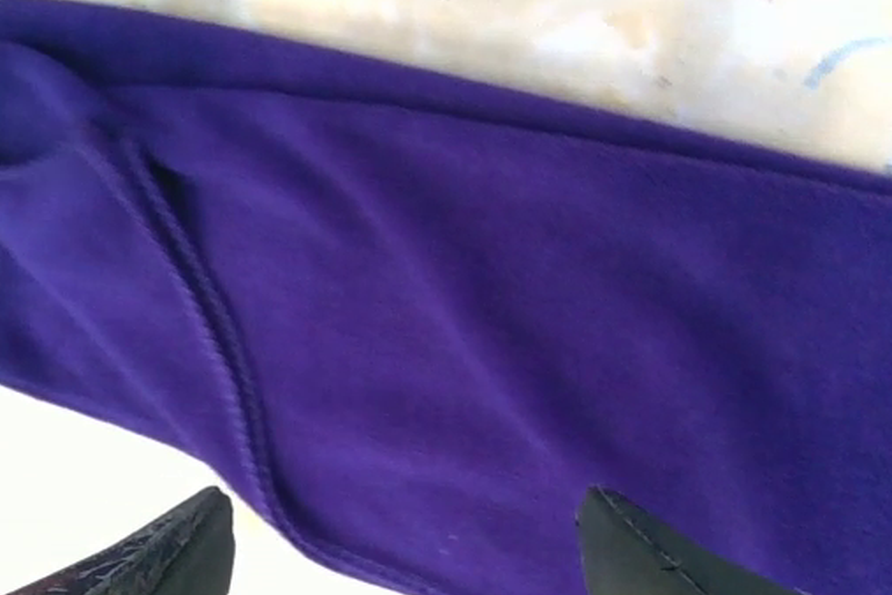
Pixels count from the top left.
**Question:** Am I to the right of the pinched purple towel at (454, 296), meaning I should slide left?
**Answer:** no

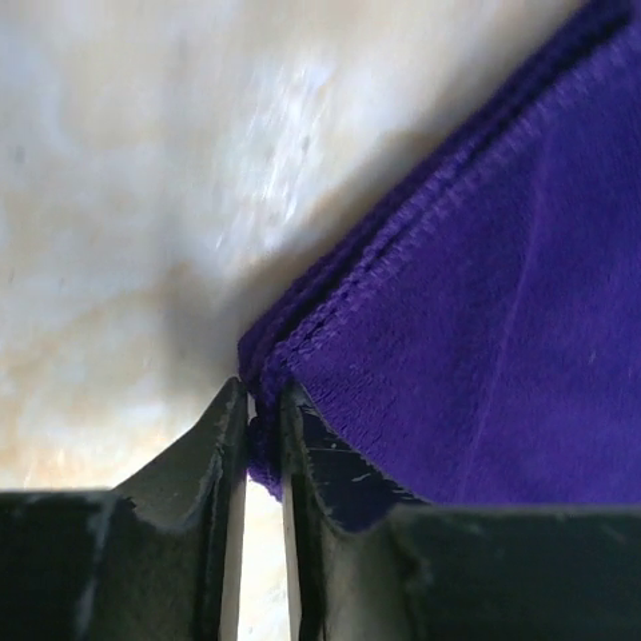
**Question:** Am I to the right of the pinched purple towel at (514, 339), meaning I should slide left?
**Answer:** no

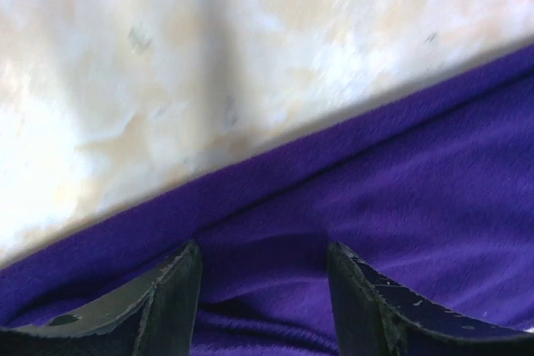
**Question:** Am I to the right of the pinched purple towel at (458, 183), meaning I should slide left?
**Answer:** no

